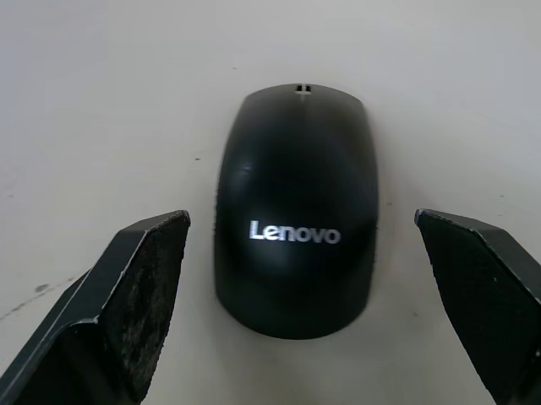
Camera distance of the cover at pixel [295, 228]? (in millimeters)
97mm
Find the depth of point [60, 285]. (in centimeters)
11.1cm
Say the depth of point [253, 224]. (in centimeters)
9.8cm
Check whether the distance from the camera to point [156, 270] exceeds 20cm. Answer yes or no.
no
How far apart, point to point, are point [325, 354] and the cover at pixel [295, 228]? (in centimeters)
3.8cm
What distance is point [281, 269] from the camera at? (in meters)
0.096m
